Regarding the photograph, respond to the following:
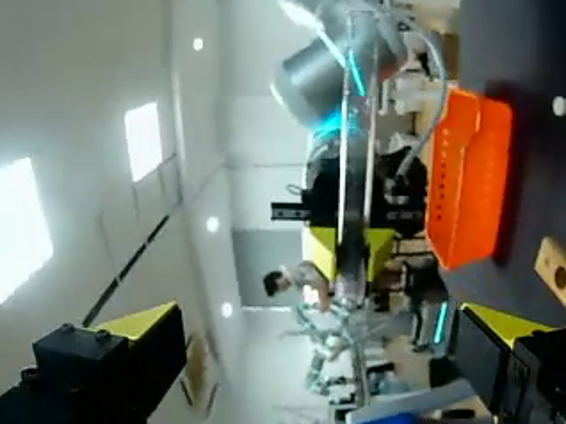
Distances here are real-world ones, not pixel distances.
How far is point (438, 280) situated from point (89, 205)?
104.05 inches

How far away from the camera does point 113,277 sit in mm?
2711

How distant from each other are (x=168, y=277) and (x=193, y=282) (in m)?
0.776

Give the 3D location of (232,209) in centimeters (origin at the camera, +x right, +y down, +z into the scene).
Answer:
(-81.0, -3.4, 602.6)

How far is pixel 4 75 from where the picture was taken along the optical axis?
4.862 ft

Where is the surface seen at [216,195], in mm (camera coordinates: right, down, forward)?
(-962, -232, 5403)

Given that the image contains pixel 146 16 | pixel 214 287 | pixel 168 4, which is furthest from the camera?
pixel 214 287

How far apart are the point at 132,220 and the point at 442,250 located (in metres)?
2.900

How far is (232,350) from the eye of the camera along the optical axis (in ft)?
18.789

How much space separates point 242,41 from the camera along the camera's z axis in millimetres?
5056

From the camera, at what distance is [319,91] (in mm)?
451

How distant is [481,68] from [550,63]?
23.3 centimetres

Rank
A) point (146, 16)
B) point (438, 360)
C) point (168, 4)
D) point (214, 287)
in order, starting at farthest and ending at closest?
1. point (214, 287)
2. point (168, 4)
3. point (146, 16)
4. point (438, 360)

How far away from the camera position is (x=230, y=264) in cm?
609.1

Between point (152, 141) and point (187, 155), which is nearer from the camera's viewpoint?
point (152, 141)

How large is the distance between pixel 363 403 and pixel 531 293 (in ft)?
9.010

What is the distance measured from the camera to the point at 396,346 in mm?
4924

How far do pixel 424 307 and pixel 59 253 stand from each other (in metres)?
2.501

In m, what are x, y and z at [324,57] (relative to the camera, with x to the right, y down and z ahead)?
(0.051, -0.193, 0.446)

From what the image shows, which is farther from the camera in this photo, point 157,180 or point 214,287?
point 214,287

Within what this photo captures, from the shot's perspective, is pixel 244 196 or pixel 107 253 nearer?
pixel 107 253

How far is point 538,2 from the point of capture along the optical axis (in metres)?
0.362

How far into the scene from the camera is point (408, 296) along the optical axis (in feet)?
9.550
